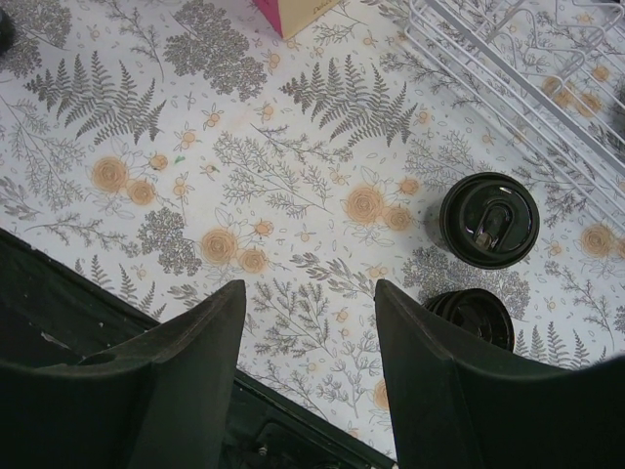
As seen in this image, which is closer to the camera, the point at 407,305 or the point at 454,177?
the point at 407,305

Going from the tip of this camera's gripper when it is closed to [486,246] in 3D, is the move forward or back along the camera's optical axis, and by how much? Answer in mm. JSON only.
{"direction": "forward", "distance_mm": 188}

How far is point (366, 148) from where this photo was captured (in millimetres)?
441

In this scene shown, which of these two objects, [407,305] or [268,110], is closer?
[407,305]

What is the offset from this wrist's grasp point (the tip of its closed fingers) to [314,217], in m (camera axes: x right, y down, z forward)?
(0.004, -0.043, 0.290)

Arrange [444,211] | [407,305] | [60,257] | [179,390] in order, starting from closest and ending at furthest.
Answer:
1. [179,390]
2. [407,305]
3. [444,211]
4. [60,257]

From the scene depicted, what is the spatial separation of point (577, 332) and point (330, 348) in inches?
11.59

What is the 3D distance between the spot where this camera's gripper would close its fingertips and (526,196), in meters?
0.273

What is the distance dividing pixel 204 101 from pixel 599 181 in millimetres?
471

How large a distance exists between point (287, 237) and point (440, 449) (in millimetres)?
370

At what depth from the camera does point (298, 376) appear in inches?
17.32

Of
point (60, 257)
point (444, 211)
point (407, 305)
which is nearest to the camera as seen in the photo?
point (407, 305)

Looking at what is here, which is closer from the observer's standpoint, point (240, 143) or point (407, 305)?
point (407, 305)

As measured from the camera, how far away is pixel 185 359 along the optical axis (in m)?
0.080

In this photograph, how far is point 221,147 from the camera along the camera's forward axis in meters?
0.435

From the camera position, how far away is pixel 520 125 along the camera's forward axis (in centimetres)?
44.6

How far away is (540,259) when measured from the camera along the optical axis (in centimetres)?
44.8

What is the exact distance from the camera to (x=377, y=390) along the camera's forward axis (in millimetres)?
443

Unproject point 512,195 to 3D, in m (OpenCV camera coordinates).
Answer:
(0.176, -0.038, 0.337)

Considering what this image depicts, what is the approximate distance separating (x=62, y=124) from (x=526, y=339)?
23.21 inches

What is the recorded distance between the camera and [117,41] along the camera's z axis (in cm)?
43.0

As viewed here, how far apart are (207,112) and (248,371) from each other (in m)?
0.298

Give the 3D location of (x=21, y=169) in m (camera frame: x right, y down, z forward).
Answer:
(-0.328, -0.078, 0.428)

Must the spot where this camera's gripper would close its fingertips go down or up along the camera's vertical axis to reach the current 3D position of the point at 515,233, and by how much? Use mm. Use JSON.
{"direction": "up", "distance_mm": 24}

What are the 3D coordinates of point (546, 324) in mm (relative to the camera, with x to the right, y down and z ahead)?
(276, 102, 449)

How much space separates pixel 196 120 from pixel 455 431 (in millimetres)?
433

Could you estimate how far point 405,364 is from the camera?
0.327 feet
